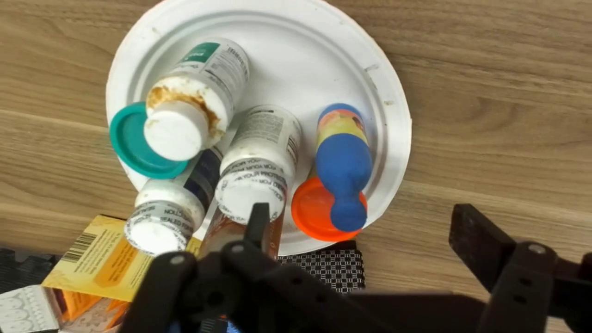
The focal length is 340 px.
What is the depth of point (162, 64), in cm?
22.7
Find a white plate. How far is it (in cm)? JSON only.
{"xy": [321, 66], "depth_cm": 22.7}
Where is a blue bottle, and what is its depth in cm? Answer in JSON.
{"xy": [344, 157], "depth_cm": 18.9}
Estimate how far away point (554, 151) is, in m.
0.251
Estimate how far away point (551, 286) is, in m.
0.091
